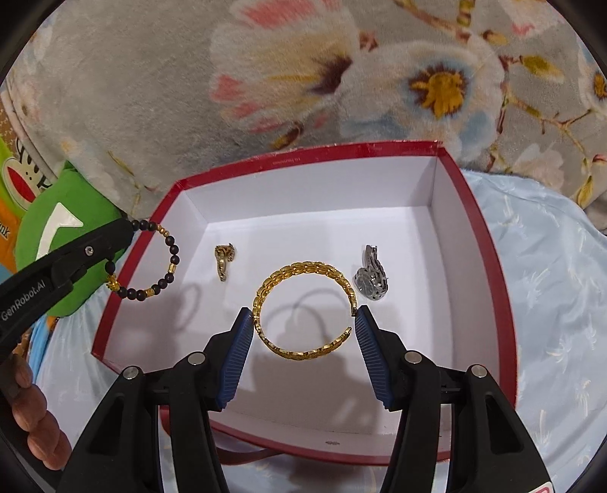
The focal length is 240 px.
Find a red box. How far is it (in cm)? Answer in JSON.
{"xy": [504, 303], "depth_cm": 9.3}
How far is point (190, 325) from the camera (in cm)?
23.9
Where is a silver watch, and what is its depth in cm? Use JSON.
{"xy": [370, 276], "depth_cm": 21.0}
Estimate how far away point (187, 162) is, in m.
0.306
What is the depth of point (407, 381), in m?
0.067
